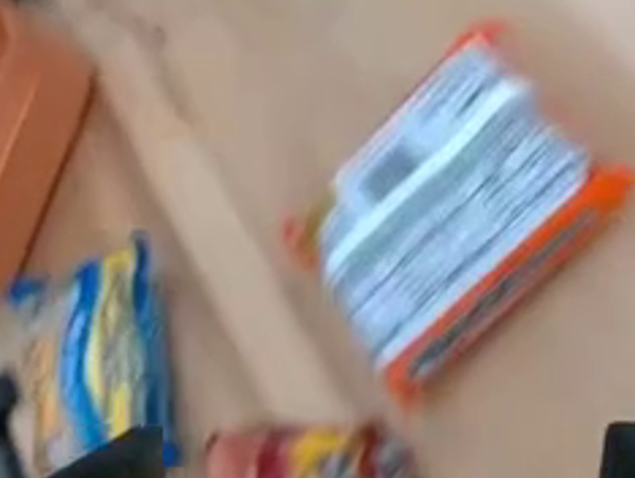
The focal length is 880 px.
**Question:** Can you tell me if the orange Maruchan packet at pixel (x=476, y=194) is too wide for a gripper that opens to 30 centimetres? Reply YES or NO.
**Answer:** NO.

**Question:** To get to the orange Maruchan packet at pixel (x=476, y=194), must the blue-and-yellow packet at pixel (x=90, y=370) move right or left in the picture?
**Answer:** Right.

**Question:** Which way in the image, up or down, should the robot move the orange Maruchan packet at pixel (x=476, y=194) to put it at the blue-and-yellow packet at pixel (x=90, y=370)?
**Answer:** Down.

